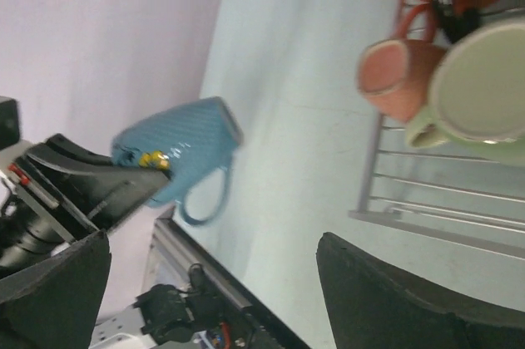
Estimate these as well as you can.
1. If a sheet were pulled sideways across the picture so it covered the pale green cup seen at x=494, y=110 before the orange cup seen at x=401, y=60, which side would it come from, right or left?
Right.
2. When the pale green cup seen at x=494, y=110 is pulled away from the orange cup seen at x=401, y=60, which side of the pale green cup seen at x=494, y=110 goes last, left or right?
Left.
